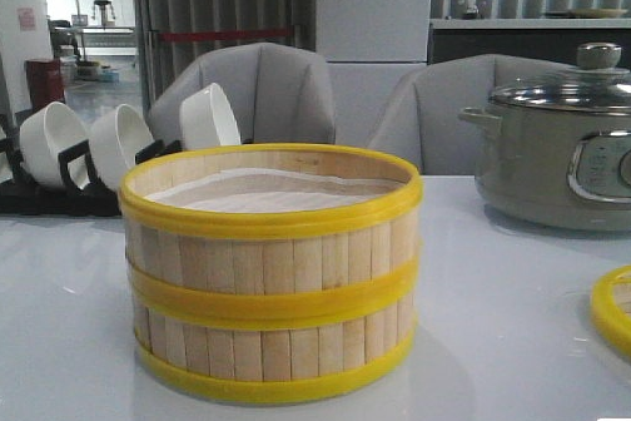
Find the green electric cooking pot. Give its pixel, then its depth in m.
(576, 169), 0.642 m
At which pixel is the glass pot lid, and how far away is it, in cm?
(599, 80), 69.8 cm
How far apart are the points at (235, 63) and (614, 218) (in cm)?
119.0
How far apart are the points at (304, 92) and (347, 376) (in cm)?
122.3
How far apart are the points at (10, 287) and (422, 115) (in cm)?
75.6
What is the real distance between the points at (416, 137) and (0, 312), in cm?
75.9
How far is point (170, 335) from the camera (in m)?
0.404
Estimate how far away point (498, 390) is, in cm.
42.2
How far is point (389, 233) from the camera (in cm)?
39.5
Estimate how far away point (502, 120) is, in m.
0.700
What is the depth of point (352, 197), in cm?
53.1
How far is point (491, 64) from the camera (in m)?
1.123
